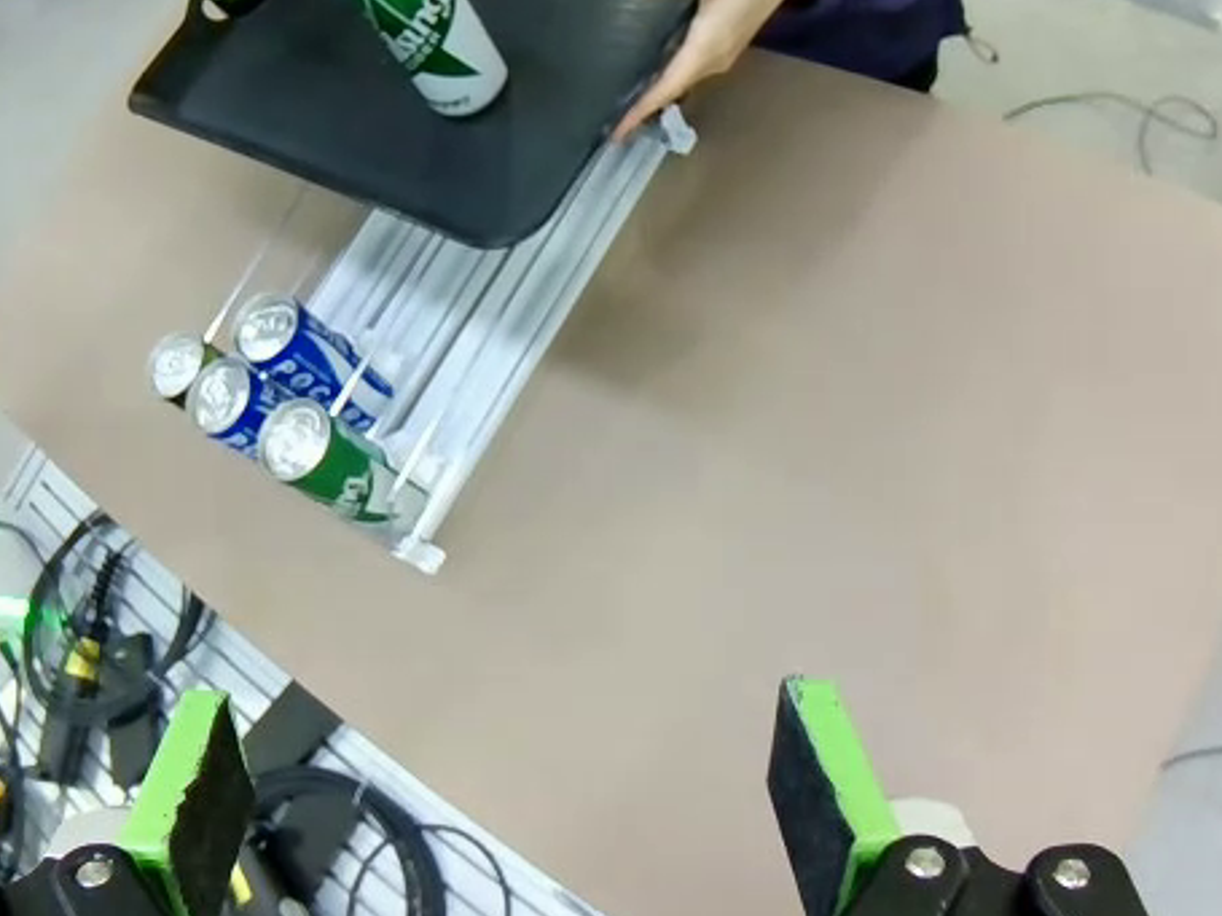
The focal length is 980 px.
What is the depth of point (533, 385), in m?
0.69
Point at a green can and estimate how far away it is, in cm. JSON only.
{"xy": [417, 9], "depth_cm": 49.8}
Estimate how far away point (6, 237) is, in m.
2.65
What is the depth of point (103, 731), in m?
0.89
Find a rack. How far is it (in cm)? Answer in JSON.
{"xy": [455, 321], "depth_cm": 72.7}
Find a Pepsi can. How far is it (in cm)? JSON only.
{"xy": [235, 398], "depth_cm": 59.8}
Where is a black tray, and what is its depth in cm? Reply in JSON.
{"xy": [294, 84], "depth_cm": 64.6}
